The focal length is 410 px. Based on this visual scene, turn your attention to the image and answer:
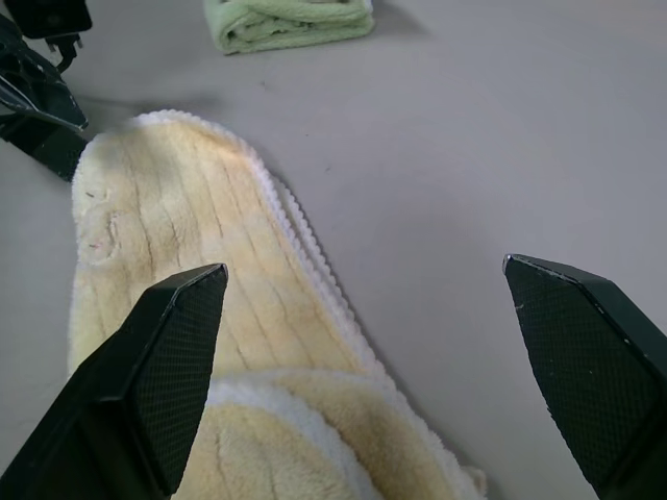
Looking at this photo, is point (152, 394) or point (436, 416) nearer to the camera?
point (152, 394)

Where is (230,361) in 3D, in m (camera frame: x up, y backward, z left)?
(-0.044, -0.163, 0.039)

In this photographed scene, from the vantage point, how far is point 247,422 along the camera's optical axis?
145mm

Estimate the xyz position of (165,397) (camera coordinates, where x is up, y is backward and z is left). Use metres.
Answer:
(-0.024, -0.067, 0.027)

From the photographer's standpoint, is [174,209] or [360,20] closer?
[174,209]

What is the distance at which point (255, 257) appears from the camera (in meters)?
0.199

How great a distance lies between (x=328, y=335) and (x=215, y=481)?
6.6cm

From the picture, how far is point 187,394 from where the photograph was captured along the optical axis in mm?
75

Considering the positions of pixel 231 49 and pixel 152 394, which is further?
pixel 231 49

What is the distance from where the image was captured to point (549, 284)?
0.084m

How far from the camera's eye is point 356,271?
8.03 inches

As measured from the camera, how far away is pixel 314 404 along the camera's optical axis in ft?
0.489

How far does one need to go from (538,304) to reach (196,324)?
72 mm

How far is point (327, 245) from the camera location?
216mm

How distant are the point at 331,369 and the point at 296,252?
63 mm

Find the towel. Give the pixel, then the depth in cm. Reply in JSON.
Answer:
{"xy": [178, 230], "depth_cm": 21.3}

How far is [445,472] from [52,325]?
0.586ft

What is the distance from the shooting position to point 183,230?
21.2cm
